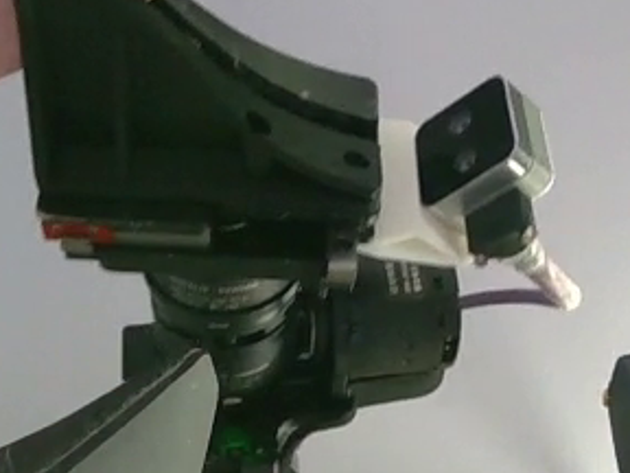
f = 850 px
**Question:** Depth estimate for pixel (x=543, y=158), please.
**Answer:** 28.9 cm

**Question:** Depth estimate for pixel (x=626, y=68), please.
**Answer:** 73.3 cm

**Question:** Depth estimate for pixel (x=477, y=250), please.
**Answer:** 29.3 cm

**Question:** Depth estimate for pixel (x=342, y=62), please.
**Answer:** 70.8 cm

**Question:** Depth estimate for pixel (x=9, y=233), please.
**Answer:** 75.9 cm

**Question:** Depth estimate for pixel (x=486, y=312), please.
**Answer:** 79.6 cm

